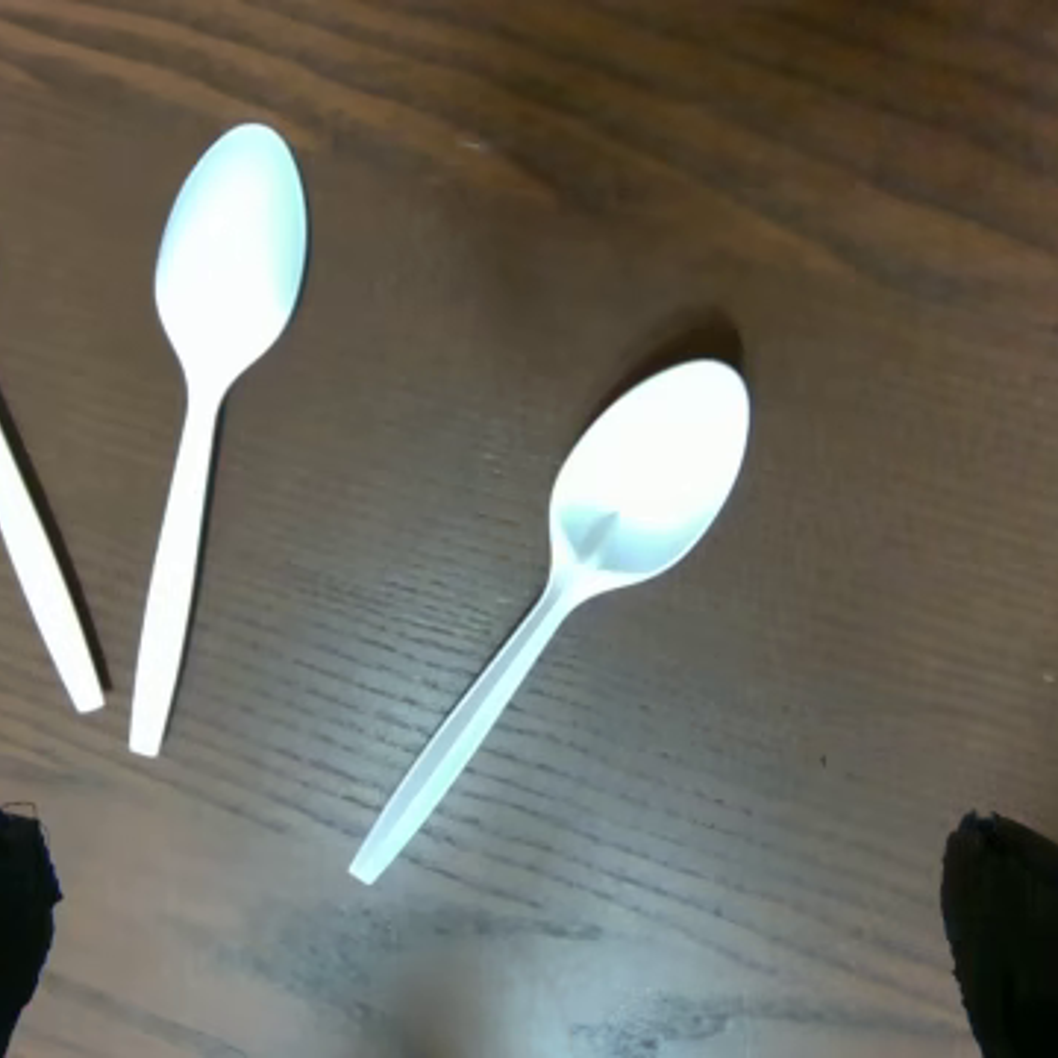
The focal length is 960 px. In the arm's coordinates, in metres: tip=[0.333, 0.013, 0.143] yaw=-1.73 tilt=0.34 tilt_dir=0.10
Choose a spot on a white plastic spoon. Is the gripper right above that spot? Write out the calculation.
White plastic spoon: pixel (650, 468)
Going straight down, the gripper lands at: (537, 585)
Offset right in the image ≈ 0.027 m
Offset up in the image ≈ 0.031 m
Image right, in the arm's axes = (cos(yaw), sin(yaw)) = (cos(-1.73), sin(-1.73)) = (-0.159, -0.987)
Image up, in the arm's axes = (-sin(yaw), cos(yaw)) = (0.987, -0.159)
Move = offset right * image right + offset up * image up = 0.027 * (-0.159, -0.987) + 0.031 * (0.987, -0.159) = (0.026, -0.032) m
New position = tip + move = (0.333, 0.013) + (0.026, -0.032) = (0.359, -0.019) m
Distance to move = sqrt(0.026^2 + (-0.032)^2) = 0.041 m
Lined up (within 0.02 m)? 0.041 >= 0.02, so no
